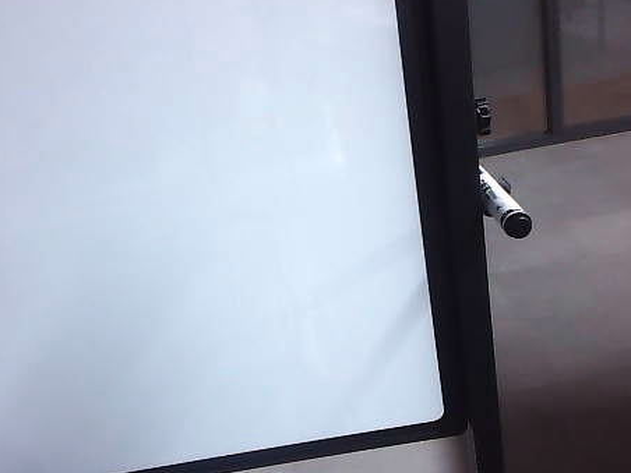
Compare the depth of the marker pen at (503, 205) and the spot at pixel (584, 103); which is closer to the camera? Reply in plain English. Of the marker pen at (503, 205) and the spot at pixel (584, 103), the one in front from the camera's view is the marker pen at (503, 205).
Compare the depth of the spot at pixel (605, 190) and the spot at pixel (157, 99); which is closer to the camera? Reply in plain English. Of the spot at pixel (605, 190) and the spot at pixel (157, 99), the one in front from the camera's view is the spot at pixel (157, 99).
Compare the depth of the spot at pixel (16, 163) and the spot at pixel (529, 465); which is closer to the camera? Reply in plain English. Of the spot at pixel (16, 163) and the spot at pixel (529, 465), the one in front from the camera's view is the spot at pixel (16, 163).
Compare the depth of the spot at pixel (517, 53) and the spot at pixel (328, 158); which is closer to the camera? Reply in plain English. Of the spot at pixel (517, 53) and the spot at pixel (328, 158), the one in front from the camera's view is the spot at pixel (328, 158).
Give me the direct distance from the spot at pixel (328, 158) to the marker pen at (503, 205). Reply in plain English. The estimated distance from the marker pen at (503, 205) to the spot at pixel (328, 158) is 11.3cm.
